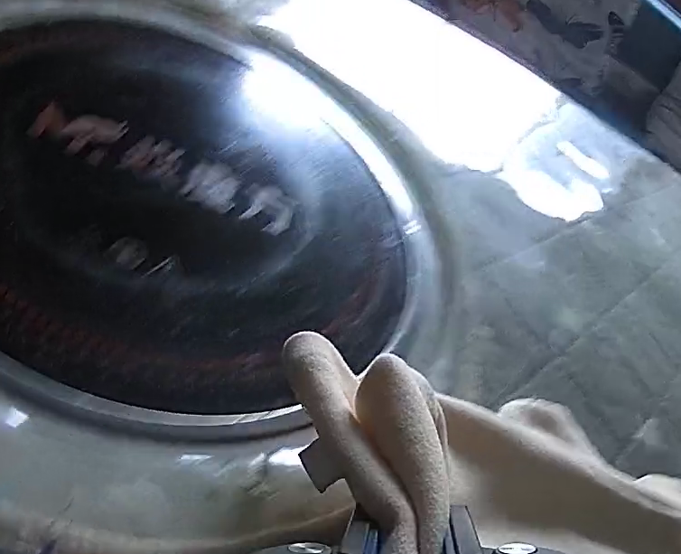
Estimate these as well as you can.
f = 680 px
estimated depth of pixel column 317, row 90 (inches): 14.8
depth at pixel column 189, row 546 (inches): 6.7
dist the round black induction hob at column 136, row 210 to the cream garment at column 588, row 473 (inches): 7.4
the round black induction hob at column 136, row 210 depth (inches): 9.8
Euclidean pixel column 181, row 437–pixel column 317, row 90 (inches): 9.4
d(pixel column 189, row 546, pixel column 172, row 86) (inches): 8.8
